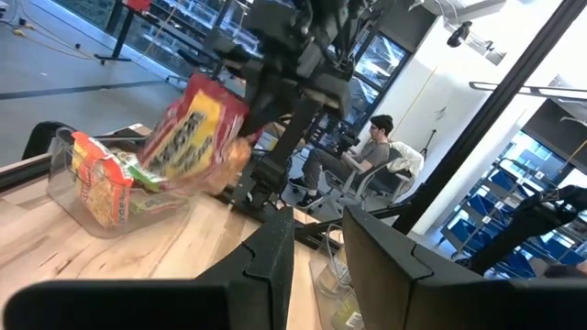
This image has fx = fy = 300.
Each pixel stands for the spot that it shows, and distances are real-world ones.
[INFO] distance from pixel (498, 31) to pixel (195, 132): 4.750 m
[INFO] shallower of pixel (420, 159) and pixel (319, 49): Pixel (319, 49)
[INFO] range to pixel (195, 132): 0.297 m
